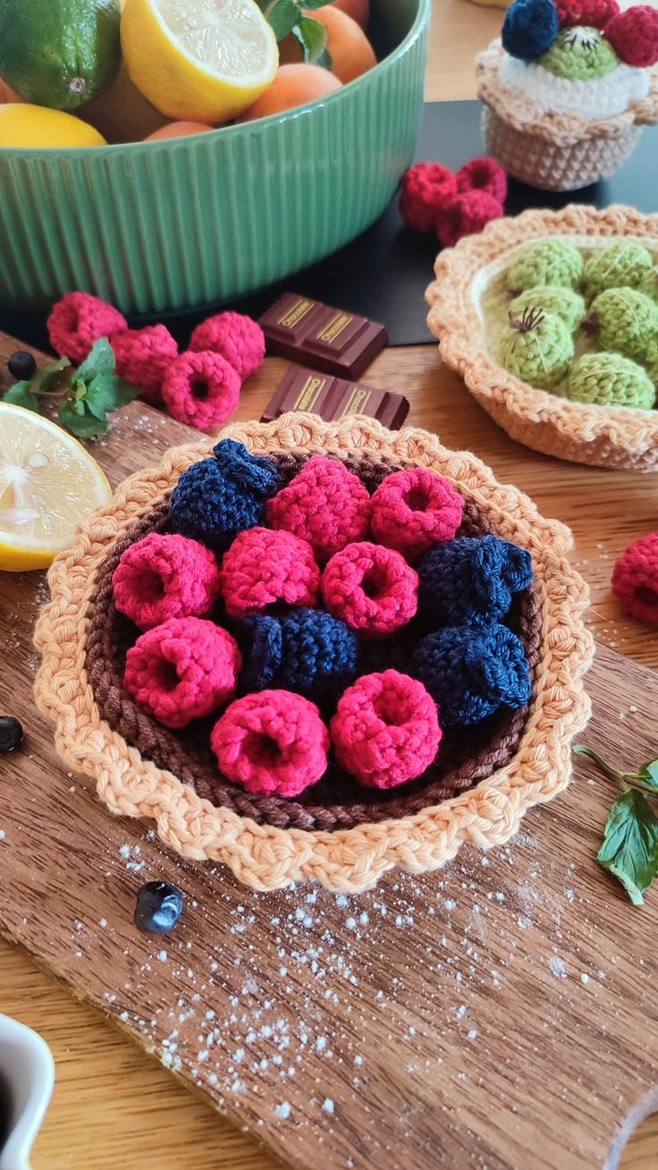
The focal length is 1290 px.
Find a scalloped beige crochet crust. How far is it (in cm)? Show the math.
Position in the image: (343, 845)
Edge pixels: (35, 690), (582, 676)
Size in the image = sqrt((582 - 35)^2 + (690 - 676)^2) = 547 px
Real size ≈ 14.6 cm
Depth = focal length * real size / size in the image = 1290 * 14.6 / 547 = 34.4 cm
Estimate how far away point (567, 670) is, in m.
0.36
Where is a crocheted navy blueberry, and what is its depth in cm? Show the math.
Position in the image: (297, 653)
Edge pixels: (239, 645), (356, 662)
Size in the image = sqrt((356 - 239)^2 + (662 - 645)^2) = 118 px
Real size ≈ 3.2 cm
Depth = focal length * real size / size in the image = 1290 * 3.2 / 118 = 35.0 cm
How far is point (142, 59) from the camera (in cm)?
46.5
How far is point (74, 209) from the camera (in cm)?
46.2
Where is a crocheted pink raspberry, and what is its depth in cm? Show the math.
Position in the image: (271, 743)
Edge pixels: (213, 733), (326, 752)
Size in the image = sqrt((326 - 213)^2 + (752 - 733)^2) = 115 px
Real size ≈ 2.9 cm
Depth = focal length * real size / size in the image = 1290 * 2.9 / 115 = 32.5 cm
